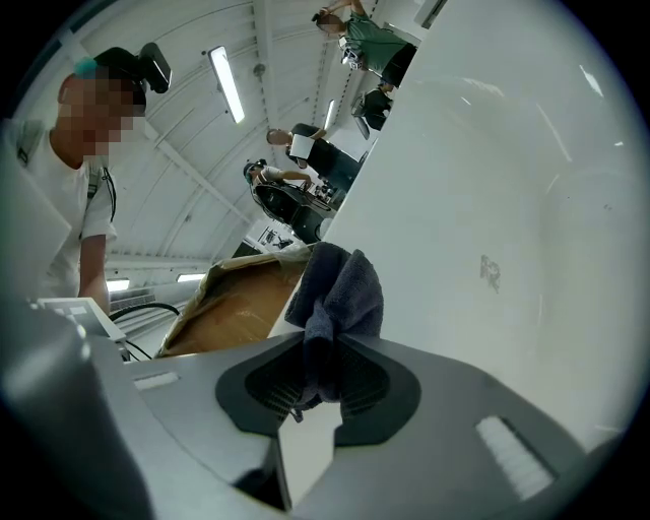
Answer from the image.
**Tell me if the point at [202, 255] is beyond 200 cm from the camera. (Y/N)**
Y

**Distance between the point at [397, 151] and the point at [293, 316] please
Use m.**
0.256 m

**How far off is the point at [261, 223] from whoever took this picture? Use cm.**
483.8 cm

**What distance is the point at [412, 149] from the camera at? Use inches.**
7.6 in

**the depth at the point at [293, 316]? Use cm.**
10.6 cm

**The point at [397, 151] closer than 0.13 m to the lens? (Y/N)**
N

